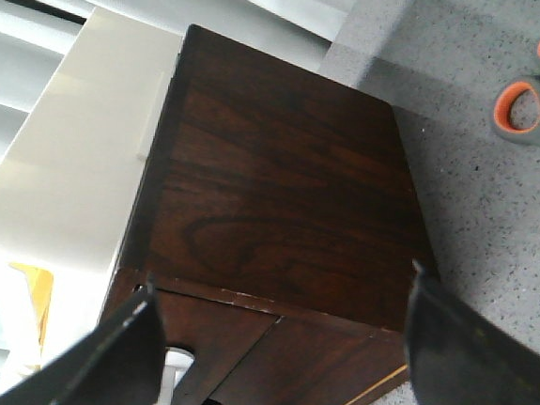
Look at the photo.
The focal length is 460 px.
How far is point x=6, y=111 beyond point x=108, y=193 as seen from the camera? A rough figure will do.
42 centimetres

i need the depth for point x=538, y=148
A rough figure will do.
27 centimetres

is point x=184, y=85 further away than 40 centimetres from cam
nope

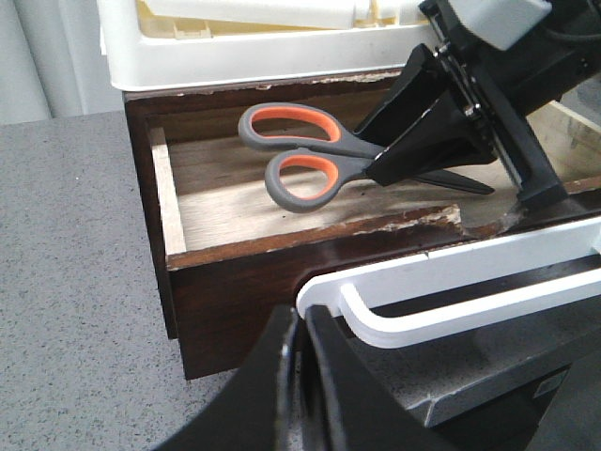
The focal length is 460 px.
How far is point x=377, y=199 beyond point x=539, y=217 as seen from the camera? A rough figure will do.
9 centimetres

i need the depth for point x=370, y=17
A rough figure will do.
29 centimetres

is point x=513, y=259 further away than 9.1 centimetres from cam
yep

